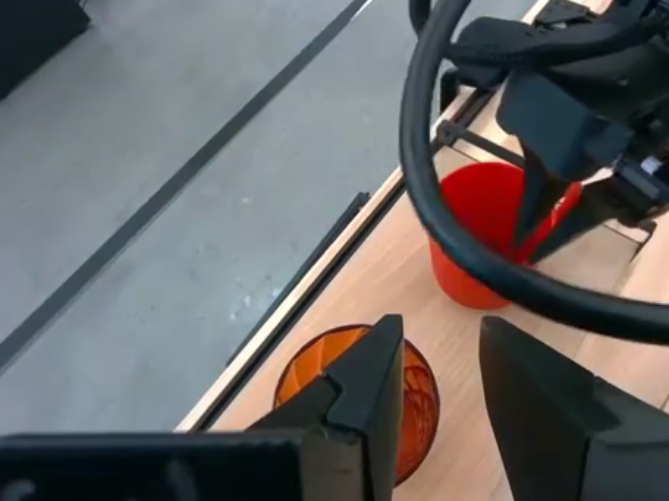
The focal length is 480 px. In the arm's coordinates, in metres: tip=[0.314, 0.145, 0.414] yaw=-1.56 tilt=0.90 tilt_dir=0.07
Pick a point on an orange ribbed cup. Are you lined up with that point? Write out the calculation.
Orange ribbed cup: pixel (418, 418)
Spot straight below the gripper: (445, 475)
Error right in the picture ≈ -0.014 m
Error up in the picture ≈ 0.018 m
Picture right, in the arm's axes = (cos(yaw), sin(yaw)) = (cos(-1.56), sin(-1.56)) = (0.011, -1.000)
Picture up, in the arm's axes = (-sin(yaw), cos(yaw)) = (1.000, 0.011)
Move = error right × picture right + error up × picture up = -0.014 × (0.011, -1.000) + 0.018 × (1.000, 0.011) = (0.018, 0.014) m
Target = tip + move = (0.314, 0.145) + (0.018, 0.014) = (0.332, 0.159) m
Length of the move = √(0.018² + 0.014²) = 0.023 m
Lined up (within 0.02 m)? 0.023 ≥ 0.02, so no
